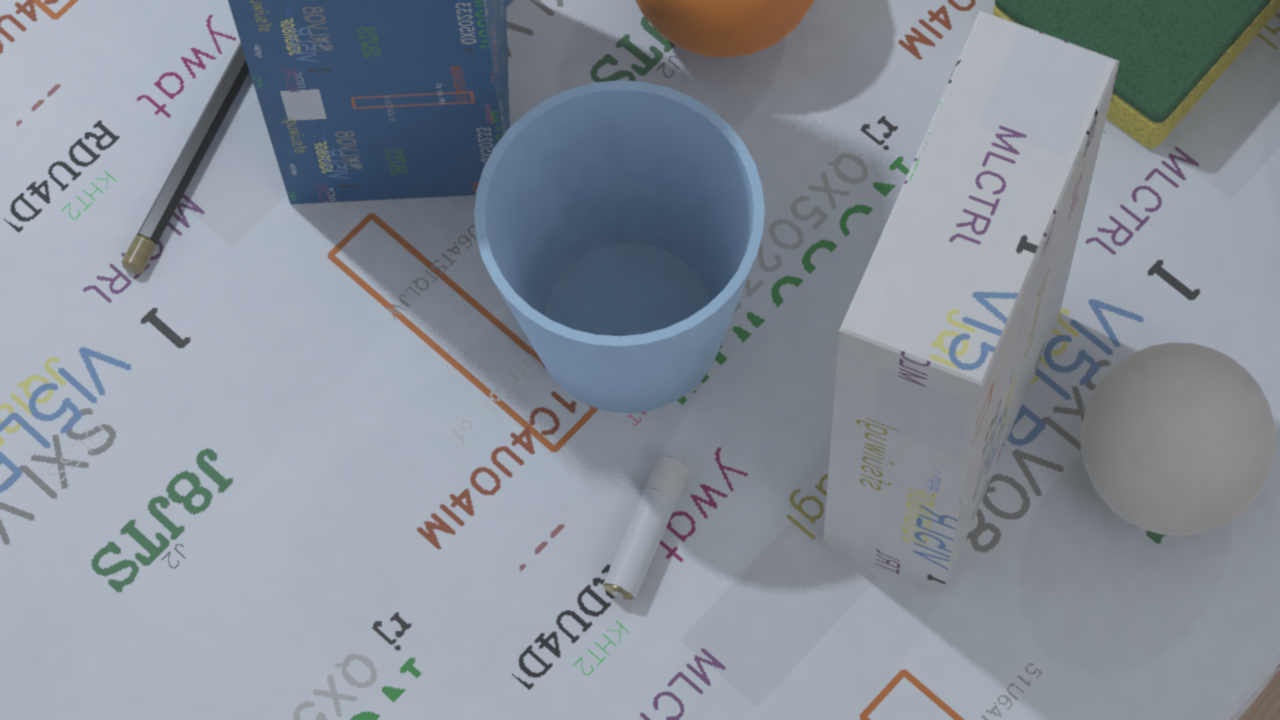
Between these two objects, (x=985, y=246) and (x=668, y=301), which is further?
(x=668, y=301)

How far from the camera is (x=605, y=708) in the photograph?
0.982 metres

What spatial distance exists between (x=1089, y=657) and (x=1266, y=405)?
0.299 ft

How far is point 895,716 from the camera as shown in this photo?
97.9 cm

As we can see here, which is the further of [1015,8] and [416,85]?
[1015,8]

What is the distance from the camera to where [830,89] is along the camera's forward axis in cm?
105.4

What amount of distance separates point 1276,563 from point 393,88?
0.978ft

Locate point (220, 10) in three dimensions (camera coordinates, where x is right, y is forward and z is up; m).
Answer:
(-0.135, 1.071, 0.113)

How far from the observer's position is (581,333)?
0.933 meters

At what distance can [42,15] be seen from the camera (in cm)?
107.2

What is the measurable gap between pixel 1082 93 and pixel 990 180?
0.114ft

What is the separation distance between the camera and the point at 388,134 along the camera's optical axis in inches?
39.36

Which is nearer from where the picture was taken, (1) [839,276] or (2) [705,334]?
(2) [705,334]

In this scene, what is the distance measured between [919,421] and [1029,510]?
13.9cm

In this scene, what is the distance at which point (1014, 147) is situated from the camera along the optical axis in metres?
0.855

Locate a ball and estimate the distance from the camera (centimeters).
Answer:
(1178, 438), 95.0 centimeters

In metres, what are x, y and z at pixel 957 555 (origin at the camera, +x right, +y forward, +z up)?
(0.094, 0.989, -0.058)

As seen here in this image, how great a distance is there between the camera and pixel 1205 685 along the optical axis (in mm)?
980
